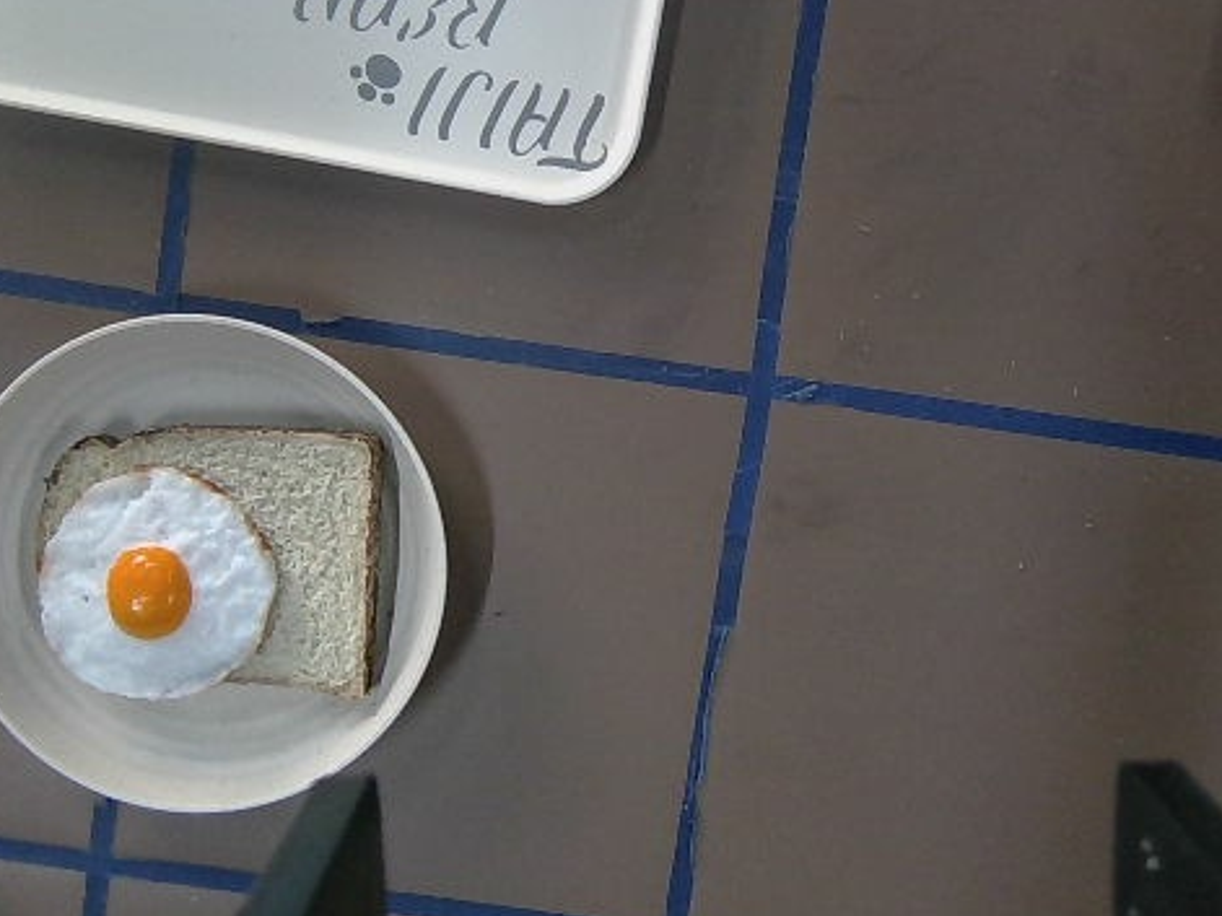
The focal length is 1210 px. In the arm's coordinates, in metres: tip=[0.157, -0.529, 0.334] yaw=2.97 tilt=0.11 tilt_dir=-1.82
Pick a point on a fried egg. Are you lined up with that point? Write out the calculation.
Fried egg: at (159, 574)
Spot straight below the gripper: (678, 498)
Offset right in the picture ~ -0.200 m
Offset up in the picture ~ -0.022 m
Picture right, in the arm's axes = (cos(yaw), sin(yaw)) = (cos(2.97), sin(2.97)) = (-0.985, 0.171)
Picture up, in the arm's axes = (-sin(yaw), cos(yaw)) = (-0.171, -0.985)
Move = offset right * picture right + offset up * picture up = -0.200 * (-0.985, 0.171) + (-0.022) * (-0.171, -0.985) = (0.201, -0.013) m
Goal = tip + move = (0.157, -0.529) + (0.201, -0.013) = (0.358, -0.542) m
Distance to move = sqrt(0.201**2 + (-0.013)**2) = 0.201 m
Lined up (within 0.02 m)? 0.201 >= 0.02, so no
